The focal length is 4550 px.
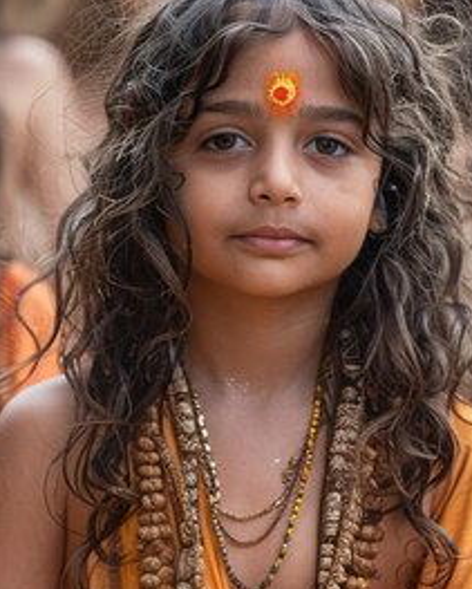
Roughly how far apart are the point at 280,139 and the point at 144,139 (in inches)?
8.1

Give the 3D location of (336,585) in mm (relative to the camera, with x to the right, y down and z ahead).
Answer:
(132, 381, 5943)

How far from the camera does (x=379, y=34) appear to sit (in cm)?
597

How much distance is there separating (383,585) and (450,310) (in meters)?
0.41

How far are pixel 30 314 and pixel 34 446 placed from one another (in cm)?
202

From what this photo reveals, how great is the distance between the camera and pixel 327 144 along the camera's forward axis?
19.3 ft

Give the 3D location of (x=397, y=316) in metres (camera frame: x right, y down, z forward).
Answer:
(0.21, 0.03, 6.06)

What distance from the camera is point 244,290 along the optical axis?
584 centimetres

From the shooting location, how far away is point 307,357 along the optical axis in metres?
6.16

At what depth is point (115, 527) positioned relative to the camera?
5.93 meters

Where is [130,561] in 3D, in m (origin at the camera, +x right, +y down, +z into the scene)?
(-0.14, 0.35, 5.95)

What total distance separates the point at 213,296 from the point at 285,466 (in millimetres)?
246

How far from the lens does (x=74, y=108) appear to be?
6.63 metres

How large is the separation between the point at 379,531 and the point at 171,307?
405 mm

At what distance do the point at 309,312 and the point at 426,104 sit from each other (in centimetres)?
32

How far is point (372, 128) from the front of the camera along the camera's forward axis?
5.89 m

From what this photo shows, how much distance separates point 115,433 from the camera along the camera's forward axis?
19.3 ft

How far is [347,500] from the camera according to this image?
19.7 ft
